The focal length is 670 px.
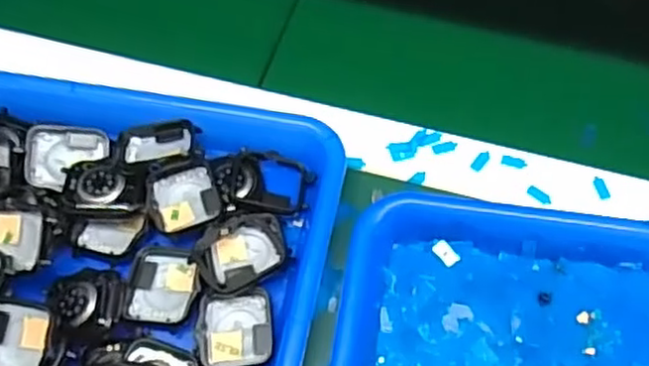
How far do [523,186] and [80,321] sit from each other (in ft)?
0.844

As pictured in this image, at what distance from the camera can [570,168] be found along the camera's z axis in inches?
15.93

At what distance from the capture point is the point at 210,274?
0.376m

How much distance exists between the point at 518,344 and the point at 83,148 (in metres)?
0.274

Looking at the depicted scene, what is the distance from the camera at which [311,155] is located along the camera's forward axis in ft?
1.310

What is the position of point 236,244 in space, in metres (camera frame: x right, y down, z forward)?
(-0.047, 0.035, 0.388)

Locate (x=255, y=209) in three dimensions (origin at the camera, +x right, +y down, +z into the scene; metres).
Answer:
(-0.037, 0.015, 0.389)

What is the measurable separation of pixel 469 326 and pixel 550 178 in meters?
0.112

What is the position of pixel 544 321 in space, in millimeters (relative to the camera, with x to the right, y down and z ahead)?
(121, 76, 352)

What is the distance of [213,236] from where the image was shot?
379mm

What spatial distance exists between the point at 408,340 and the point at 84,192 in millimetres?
194

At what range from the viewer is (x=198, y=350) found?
0.352 metres

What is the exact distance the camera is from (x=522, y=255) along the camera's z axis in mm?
369

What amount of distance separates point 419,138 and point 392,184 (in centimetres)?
3.8

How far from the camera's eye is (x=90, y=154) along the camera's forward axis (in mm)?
418

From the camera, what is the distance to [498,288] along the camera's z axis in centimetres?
36.3

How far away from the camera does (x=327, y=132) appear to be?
1.301ft

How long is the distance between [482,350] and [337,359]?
0.079 m
